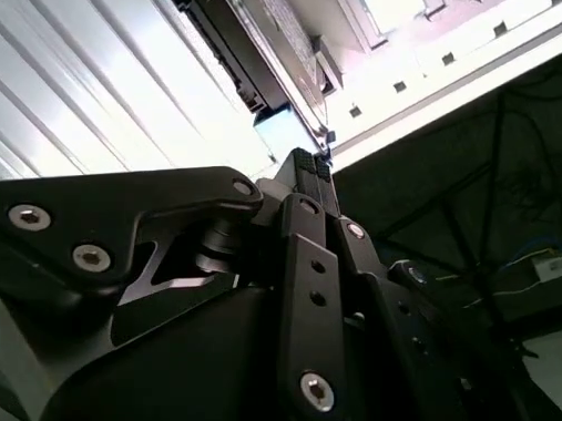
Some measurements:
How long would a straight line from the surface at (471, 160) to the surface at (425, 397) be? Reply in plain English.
Going straight from the surface at (471, 160) to the surface at (425, 397) covers 131.7 centimeters.
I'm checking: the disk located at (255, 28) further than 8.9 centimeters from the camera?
Yes
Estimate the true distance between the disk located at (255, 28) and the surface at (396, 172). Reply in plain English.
The distance separating the disk located at (255, 28) and the surface at (396, 172) is roughly 117.3 centimeters.
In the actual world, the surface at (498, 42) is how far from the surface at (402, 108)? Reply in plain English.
As the crow flies, the surface at (498, 42) to the surface at (402, 108) is 8.2 centimeters.
